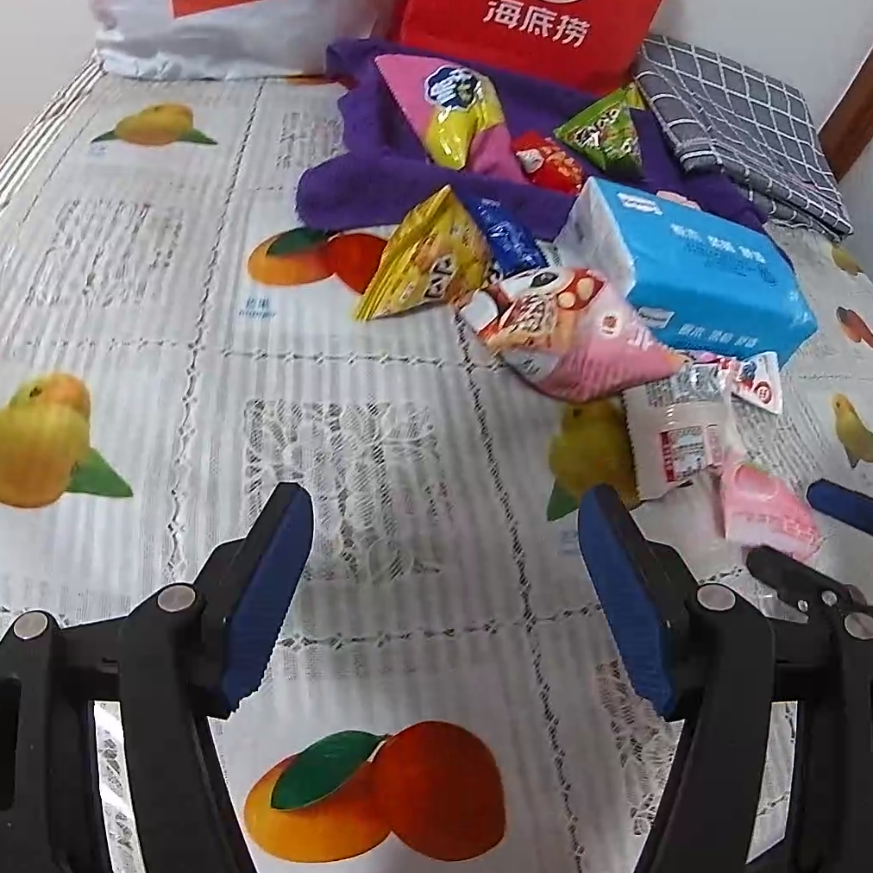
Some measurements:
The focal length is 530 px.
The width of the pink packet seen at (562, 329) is 7.0 cm.
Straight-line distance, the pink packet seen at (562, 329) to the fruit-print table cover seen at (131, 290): 19.5 cm.
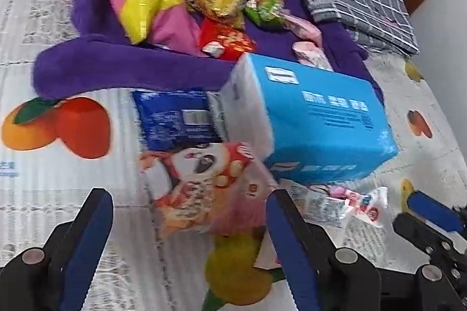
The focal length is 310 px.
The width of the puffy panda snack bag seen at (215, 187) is 5.2 cm.
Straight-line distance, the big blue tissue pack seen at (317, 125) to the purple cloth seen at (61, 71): 19.1 cm.
